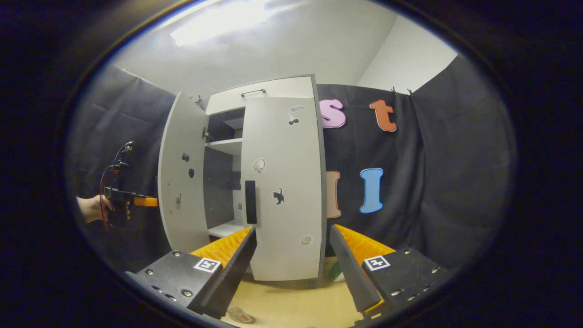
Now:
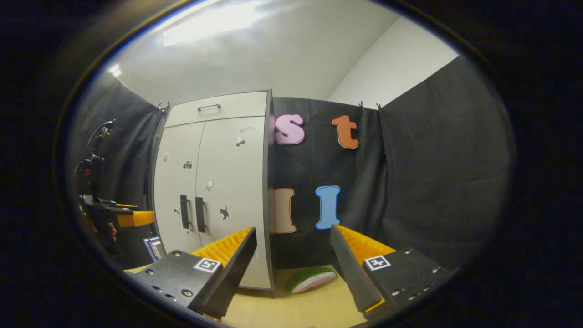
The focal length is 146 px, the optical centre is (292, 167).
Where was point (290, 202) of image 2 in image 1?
[336, 186]
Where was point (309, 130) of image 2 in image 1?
[349, 114]
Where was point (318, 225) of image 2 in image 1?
[362, 209]
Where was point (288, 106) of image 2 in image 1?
[325, 92]
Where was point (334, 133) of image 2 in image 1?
[373, 116]
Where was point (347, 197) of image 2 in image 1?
[390, 180]
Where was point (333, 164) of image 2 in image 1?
[376, 147]
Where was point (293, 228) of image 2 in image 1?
[338, 213]
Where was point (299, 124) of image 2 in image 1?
[340, 108]
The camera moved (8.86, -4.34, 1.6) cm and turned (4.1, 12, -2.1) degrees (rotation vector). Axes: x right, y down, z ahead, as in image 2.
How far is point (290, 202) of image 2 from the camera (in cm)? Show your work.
In image 1: (336, 186)
Lens distortion: too large to triangulate
Estimated depth: about 81.1 cm
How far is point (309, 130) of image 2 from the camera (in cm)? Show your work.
In image 1: (349, 114)
Lens distortion: too large to triangulate
Estimated depth: about 88.0 cm
